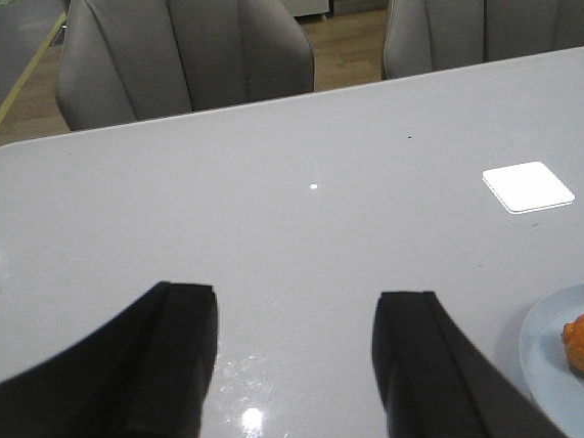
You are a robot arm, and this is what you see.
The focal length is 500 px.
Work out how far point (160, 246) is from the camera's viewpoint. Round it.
Roughly 58 centimetres.
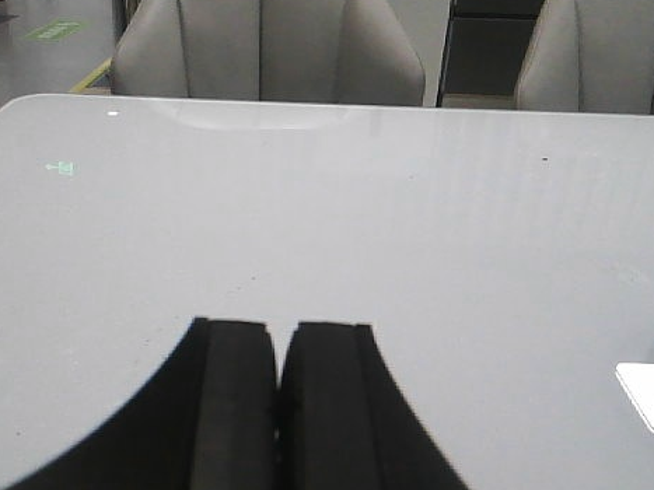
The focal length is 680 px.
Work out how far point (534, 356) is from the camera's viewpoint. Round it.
Roughly 43 centimetres.
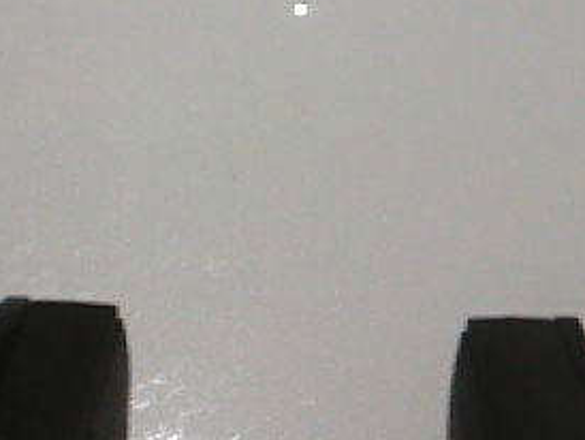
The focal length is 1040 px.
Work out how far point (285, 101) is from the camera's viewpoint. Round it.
Roughly 55 centimetres.
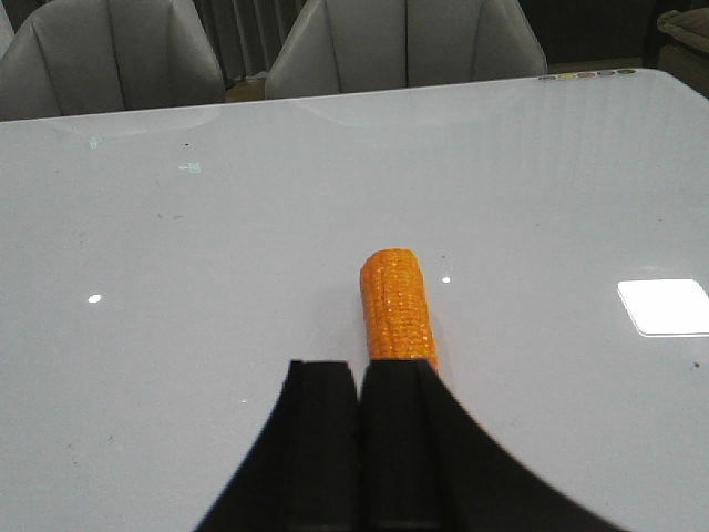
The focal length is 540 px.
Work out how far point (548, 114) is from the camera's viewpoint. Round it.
Roughly 69 centimetres.
